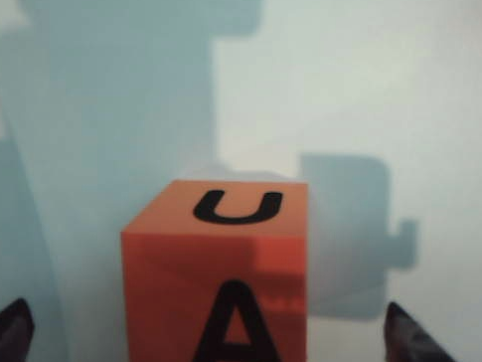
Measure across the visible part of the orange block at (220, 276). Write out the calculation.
Actual span ≈ 5.1 cm
Endpoints: (123, 276), (305, 276)
Span in the image = 305 - 123 = 182 px
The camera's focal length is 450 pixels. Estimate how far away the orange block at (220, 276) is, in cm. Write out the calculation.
Distance = focal length * actual span / span in the image = 450 * 5.1 / 182 = 12.6 cm
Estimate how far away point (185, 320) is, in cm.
12.7
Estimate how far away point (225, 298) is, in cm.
12.5
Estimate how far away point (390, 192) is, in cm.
16.3
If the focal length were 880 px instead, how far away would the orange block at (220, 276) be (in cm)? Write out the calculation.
Distance = focal length * actual span / span in the image = 880 * 5.1 / 182 = 24.7 cm
